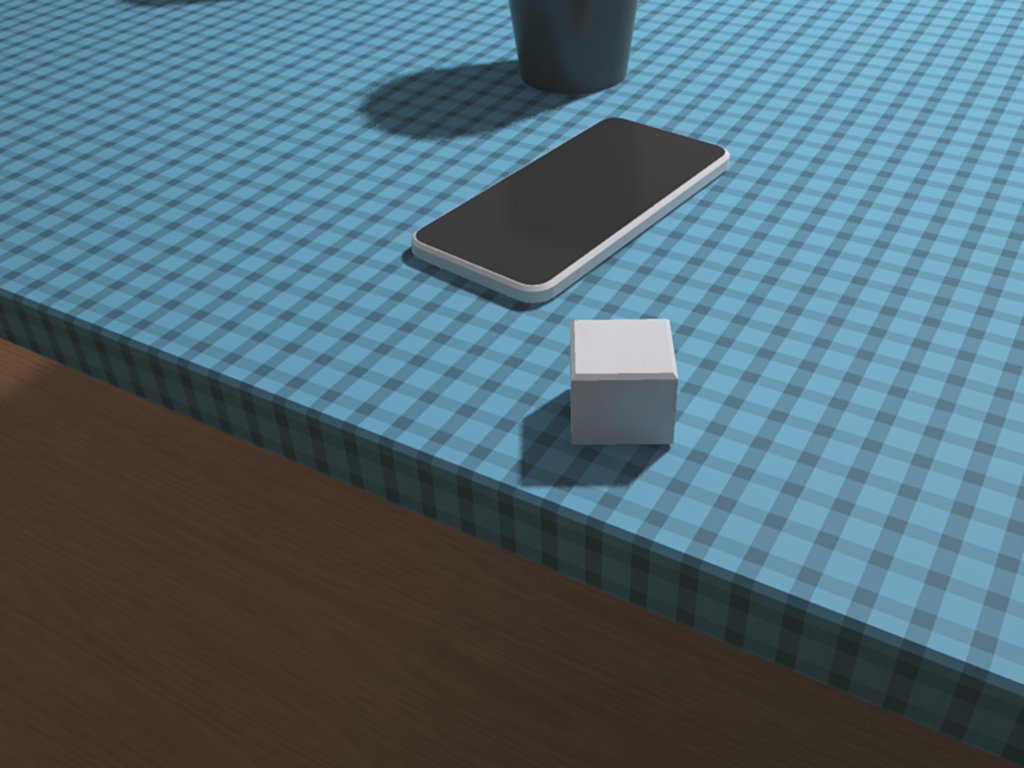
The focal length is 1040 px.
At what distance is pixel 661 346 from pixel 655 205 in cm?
12.9

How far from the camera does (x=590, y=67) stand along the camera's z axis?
0.535 metres

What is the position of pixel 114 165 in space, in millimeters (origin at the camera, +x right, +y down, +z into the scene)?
(-192, -105, 500)

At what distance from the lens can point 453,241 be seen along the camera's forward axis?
1.359 ft

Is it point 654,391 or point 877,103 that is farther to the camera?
point 877,103

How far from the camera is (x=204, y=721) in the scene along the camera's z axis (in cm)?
103.7

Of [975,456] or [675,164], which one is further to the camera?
[675,164]

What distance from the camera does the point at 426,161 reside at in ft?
1.607

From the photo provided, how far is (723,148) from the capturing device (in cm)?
47.0

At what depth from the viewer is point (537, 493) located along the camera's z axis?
12.26 inches

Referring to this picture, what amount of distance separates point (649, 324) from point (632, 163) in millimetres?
155

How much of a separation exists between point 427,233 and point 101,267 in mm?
135

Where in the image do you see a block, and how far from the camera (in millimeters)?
(622, 382), 310 millimeters

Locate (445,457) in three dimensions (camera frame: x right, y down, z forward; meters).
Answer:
(-0.021, 0.023, 0.326)

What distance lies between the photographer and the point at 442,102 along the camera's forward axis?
1.783 ft

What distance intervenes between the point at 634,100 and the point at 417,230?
6.84 inches

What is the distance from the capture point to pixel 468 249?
409 millimetres

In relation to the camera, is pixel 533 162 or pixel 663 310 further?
pixel 533 162
